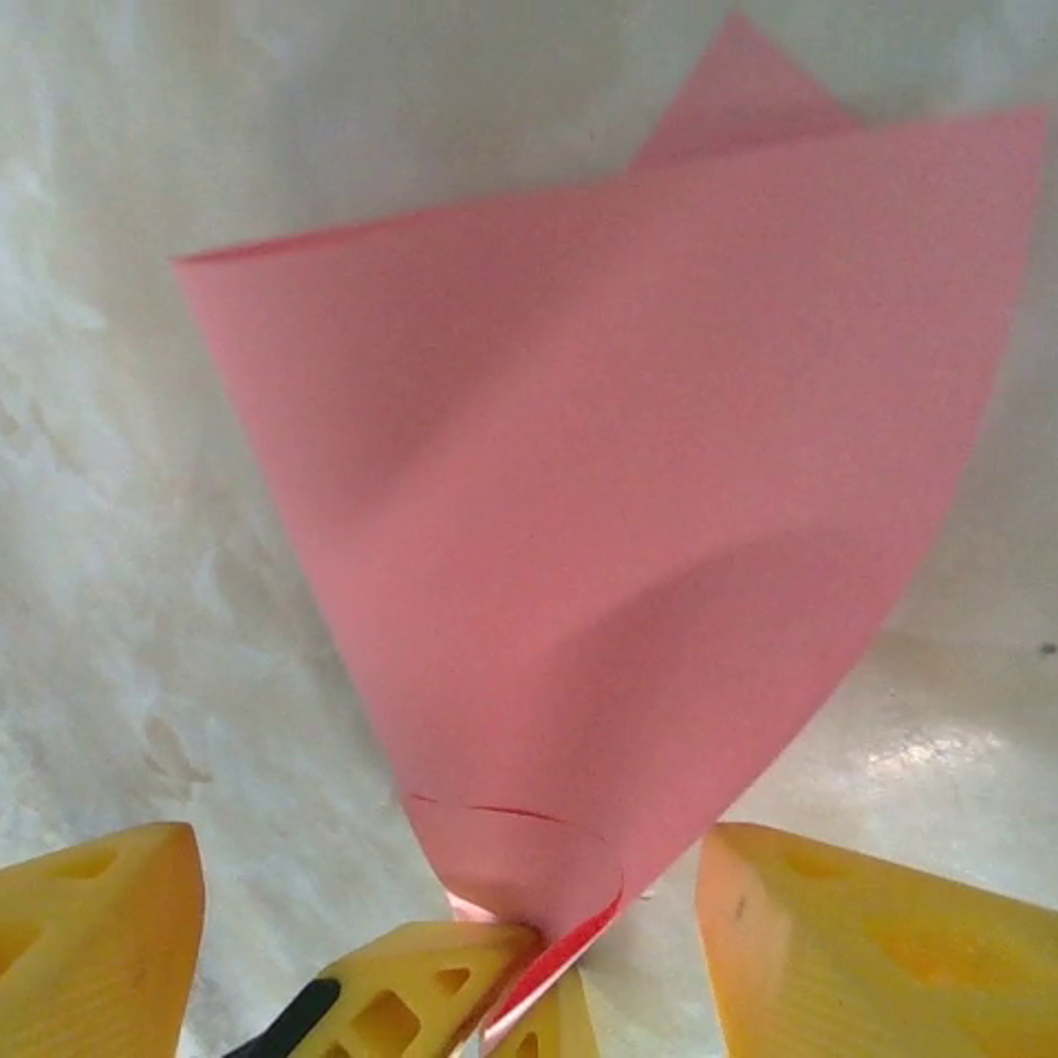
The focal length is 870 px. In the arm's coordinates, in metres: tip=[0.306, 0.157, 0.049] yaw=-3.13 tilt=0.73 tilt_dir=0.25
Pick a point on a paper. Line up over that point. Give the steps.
Paper: at (613, 446)
Where the gripper would land: (635, 676)
Gap right in the picture ≈ -0.007 m
Gap up in the picture ≈ 0.033 m
Picture right, in the arm's axes = (cos(yaw), sin(yaw)) = (cos(-3.13), sin(-3.13)) = (-1.000, -0.012)
Picture up, in the arm's axes = (-sin(yaw), cos(yaw)) = (0.012, -1.000)
Move = gap right × picture right + gap up × picture up = -0.007 × (-1.000, -0.012) + 0.033 × (0.012, -1.000) = (0.007, -0.033) m
Goal = tip + move = (0.306, 0.157) + (0.007, -0.033) = (0.313, 0.124) m
Length of the move = √(0.007² + (-0.033)²) = 0.034 m
Lined up to begin with (within 0.02 m)? 0.034 ≥ 0.02, so no
